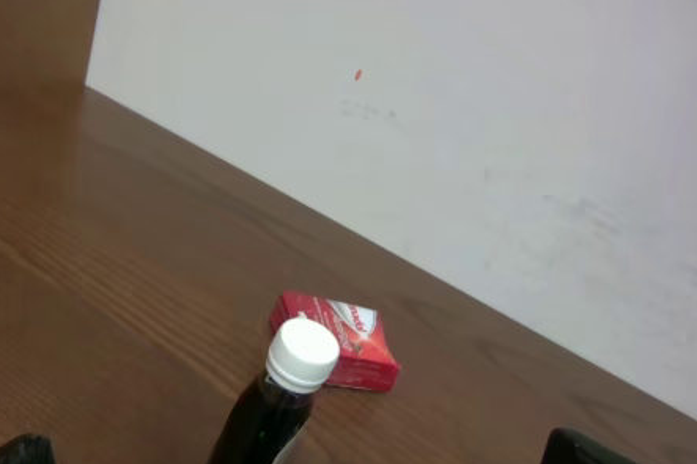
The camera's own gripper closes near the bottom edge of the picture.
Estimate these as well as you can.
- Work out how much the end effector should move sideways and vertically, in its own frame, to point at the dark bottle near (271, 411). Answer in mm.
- 6 millimetres left and 82 millimetres down
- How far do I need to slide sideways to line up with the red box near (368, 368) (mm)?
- 60 millimetres right
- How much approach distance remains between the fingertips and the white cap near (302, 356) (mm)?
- 110 millimetres
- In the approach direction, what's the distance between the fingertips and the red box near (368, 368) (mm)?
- 237 millimetres
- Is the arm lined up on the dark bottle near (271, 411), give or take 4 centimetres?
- nope
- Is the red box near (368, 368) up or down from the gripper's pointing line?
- down
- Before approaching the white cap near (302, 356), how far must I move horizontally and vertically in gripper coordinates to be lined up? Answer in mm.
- 7 millimetres right and 53 millimetres down
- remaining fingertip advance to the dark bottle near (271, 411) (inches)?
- 4.3 inches
